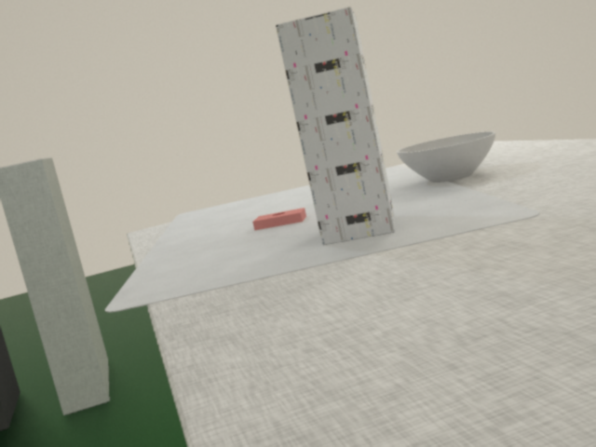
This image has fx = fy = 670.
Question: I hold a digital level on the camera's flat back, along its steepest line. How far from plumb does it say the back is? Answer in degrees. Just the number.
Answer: 10

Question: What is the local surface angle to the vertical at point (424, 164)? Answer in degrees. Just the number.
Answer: 36

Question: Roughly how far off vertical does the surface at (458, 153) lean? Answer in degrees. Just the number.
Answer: 29

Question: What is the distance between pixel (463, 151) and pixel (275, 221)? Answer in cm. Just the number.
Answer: 25.7

